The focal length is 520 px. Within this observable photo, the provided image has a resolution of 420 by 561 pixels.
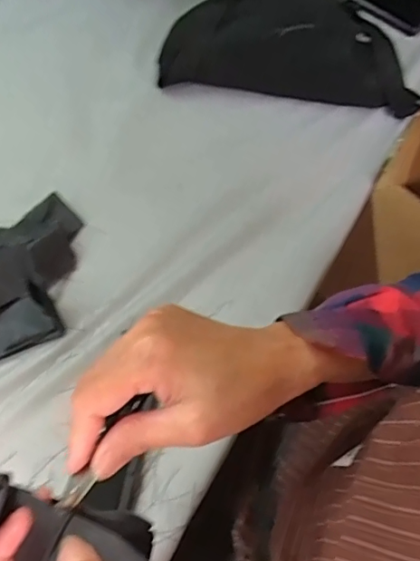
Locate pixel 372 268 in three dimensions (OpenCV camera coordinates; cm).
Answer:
(18.4, -1.2, 59.7)

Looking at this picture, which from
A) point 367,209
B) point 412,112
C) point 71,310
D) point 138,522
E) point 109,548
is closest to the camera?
point 109,548

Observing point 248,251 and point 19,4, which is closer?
point 248,251

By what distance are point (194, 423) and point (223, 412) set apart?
1.6cm

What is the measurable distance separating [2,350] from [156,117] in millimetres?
319

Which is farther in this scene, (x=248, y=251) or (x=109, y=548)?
(x=248, y=251)

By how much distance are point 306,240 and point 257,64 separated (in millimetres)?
216

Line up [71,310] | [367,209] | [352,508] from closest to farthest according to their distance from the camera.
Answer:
[352,508] < [71,310] < [367,209]

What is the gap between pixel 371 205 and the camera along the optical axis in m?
0.582

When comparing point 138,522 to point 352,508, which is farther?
point 138,522

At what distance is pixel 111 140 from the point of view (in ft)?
2.025

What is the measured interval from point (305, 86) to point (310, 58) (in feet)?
0.099

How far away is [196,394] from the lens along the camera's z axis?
24.8 centimetres

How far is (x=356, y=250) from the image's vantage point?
592mm

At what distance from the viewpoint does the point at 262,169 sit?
0.610 meters

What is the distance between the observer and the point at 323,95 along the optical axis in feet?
2.126

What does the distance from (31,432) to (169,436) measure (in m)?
0.253

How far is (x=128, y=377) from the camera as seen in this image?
0.244 meters

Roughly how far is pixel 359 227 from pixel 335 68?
0.629 feet

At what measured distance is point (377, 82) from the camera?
636 mm

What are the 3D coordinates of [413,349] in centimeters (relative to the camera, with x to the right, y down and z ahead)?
(12.4, 4.3, 31.7)

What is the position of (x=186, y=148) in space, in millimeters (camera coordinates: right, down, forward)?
(-28, -147, 595)

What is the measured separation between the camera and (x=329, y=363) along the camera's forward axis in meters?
0.281
